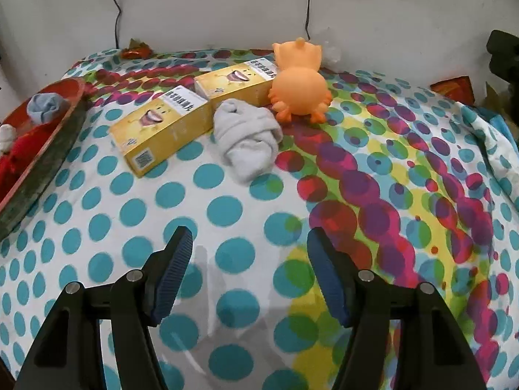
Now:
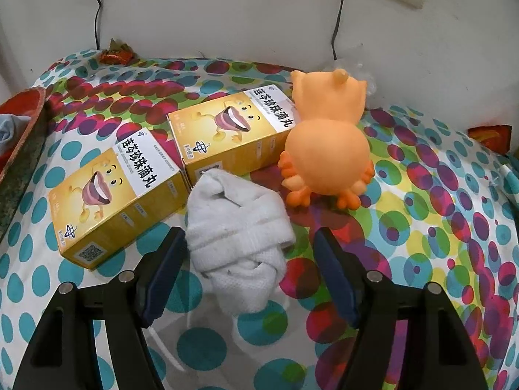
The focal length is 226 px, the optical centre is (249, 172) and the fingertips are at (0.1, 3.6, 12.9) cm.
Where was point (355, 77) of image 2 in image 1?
[313, 44]
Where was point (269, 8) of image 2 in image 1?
[258, 8]
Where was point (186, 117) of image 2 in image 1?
[208, 77]
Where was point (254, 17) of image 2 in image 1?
[247, 16]
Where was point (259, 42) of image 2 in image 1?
[252, 33]
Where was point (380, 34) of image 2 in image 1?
[341, 18]
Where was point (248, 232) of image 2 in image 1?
[252, 122]
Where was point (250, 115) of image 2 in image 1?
[249, 73]
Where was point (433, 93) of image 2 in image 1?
[391, 58]
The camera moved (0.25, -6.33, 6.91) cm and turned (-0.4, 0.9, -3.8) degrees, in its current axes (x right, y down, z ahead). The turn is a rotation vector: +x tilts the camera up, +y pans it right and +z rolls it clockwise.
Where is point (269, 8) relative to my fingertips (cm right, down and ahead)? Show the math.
Match in image 1: (258, 8)
Lens distortion: too large to triangulate
Depth ≈ 19.1 cm
Right of the camera ≈ 2.2 cm
Down from the camera ≈ -17.2 cm
From the fingertips = (right, down, depth) − fingertips = (2.2, -17.2, 19.1) − (0.1, 3.6, 12.9) = (2.1, -20.8, 6.2) cm
Is that point where the fingertips would close? no
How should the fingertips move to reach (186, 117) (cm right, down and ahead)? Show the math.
Match in image 1: (208, 77)
Lens distortion: too large to triangulate
Depth ≈ 14.0 cm
Right of the camera ≈ -4.1 cm
Down from the camera ≈ -3.6 cm
From the fingertips = (right, down, depth) − fingertips = (-4.1, -3.6, 14.0) − (0.1, 3.6, 12.9) = (-4.2, -7.2, 1.1) cm
Is that point where the fingertips would close? no
